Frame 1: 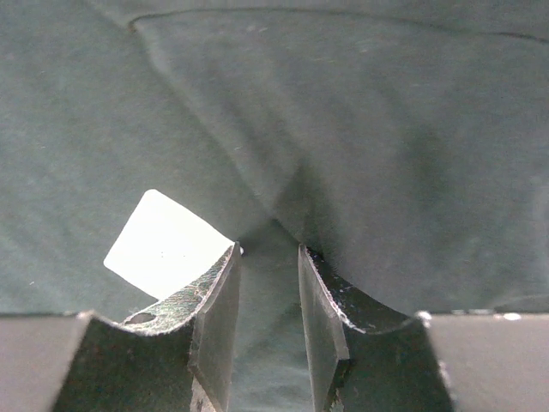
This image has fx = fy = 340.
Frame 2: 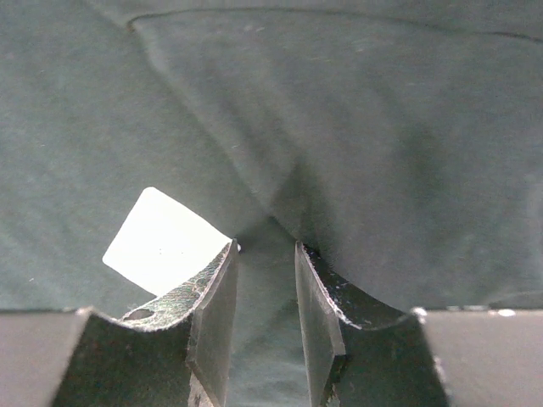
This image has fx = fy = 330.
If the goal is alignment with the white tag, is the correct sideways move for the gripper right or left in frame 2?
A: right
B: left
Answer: B: left
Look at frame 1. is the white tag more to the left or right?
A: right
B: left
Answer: B: left
